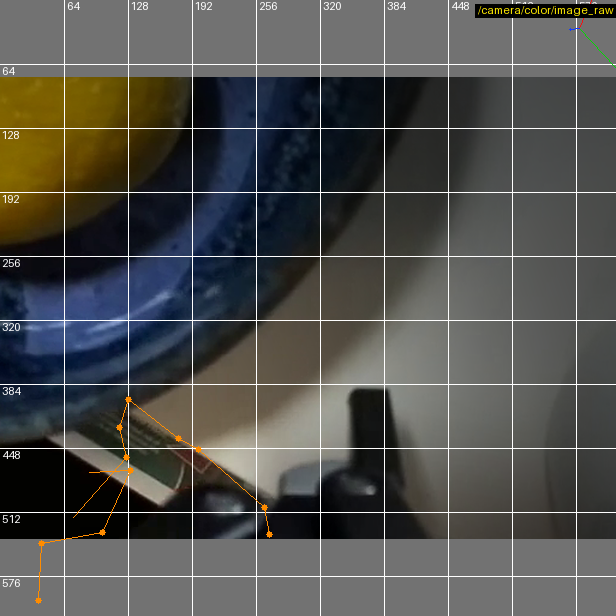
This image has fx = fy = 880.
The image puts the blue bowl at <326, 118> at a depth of 170 mm.
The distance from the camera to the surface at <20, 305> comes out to 196 mm.
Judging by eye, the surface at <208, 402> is 221 mm from the camera.
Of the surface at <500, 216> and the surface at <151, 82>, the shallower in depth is the surface at <151, 82>.
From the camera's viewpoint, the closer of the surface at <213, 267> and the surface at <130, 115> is the surface at <130, 115>.
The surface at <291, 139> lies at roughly 179 mm from the camera.
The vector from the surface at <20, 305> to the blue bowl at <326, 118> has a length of 79 mm.
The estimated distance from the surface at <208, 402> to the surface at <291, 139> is 74 mm.
